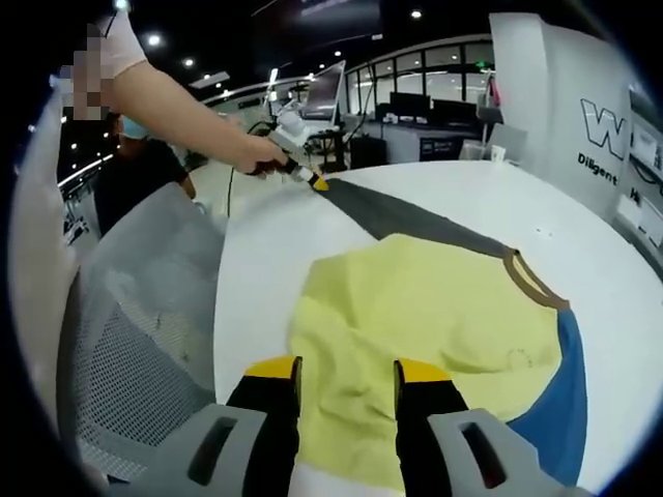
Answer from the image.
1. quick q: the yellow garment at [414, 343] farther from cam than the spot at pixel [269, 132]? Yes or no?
no
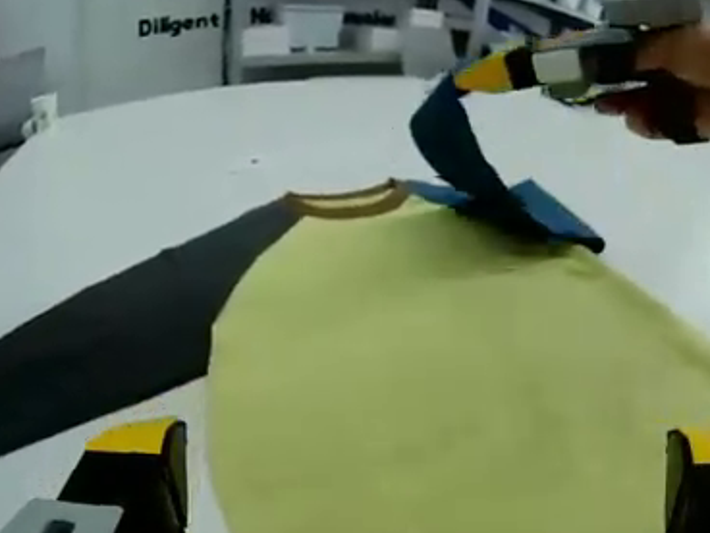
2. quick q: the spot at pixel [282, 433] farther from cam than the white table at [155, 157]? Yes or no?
no
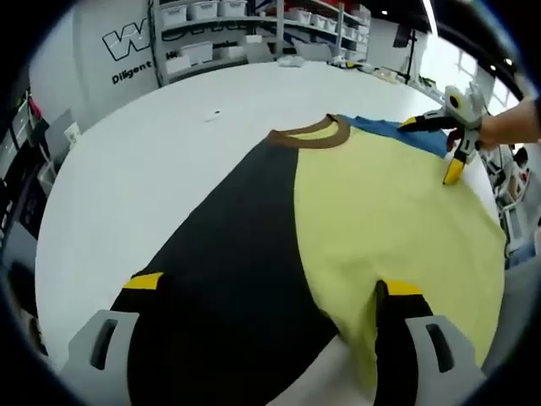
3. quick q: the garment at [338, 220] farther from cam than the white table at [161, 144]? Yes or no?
no
